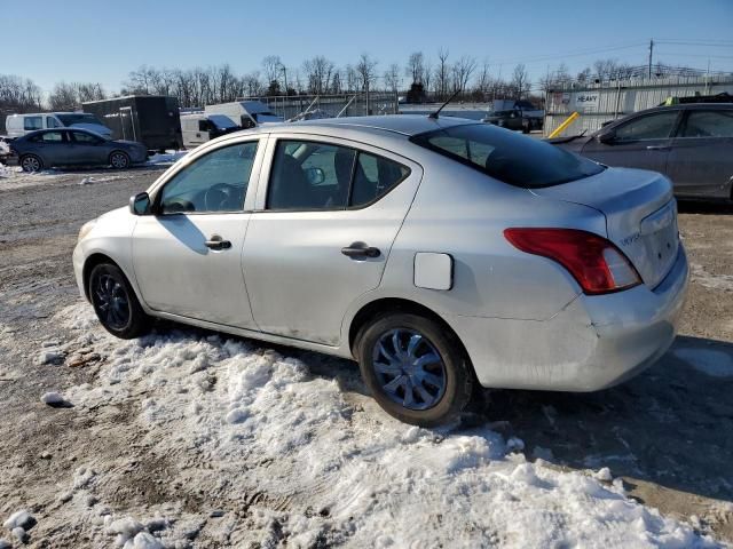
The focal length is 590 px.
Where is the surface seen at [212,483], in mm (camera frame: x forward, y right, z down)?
(2895, -759, 1030)

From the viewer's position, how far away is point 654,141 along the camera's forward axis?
8.48m

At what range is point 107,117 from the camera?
29984 millimetres

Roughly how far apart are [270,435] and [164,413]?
0.78m

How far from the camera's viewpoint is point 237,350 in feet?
14.0

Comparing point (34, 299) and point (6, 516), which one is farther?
point (34, 299)

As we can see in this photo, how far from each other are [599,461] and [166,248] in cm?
301

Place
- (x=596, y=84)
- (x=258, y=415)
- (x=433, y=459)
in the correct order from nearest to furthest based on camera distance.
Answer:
(x=433, y=459), (x=258, y=415), (x=596, y=84)

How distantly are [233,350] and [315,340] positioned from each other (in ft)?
3.33

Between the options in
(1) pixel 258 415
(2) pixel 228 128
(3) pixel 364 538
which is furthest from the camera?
(2) pixel 228 128

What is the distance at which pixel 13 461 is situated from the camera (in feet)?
10.4

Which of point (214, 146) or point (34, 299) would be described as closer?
point (214, 146)

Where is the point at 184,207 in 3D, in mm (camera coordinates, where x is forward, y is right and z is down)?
(4113, -1271, -469)

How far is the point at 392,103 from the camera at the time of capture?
30094 mm

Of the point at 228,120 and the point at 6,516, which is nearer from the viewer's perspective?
the point at 6,516

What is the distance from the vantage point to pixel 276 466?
297cm

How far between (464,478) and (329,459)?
2.25 ft

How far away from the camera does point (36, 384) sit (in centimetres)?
408

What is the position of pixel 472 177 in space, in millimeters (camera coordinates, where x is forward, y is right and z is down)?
(2984, 538, -492)

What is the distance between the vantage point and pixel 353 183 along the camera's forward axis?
10.8 ft

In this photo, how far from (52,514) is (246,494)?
2.96 ft

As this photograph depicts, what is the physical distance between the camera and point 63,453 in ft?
10.6

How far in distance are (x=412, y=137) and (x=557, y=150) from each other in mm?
1079
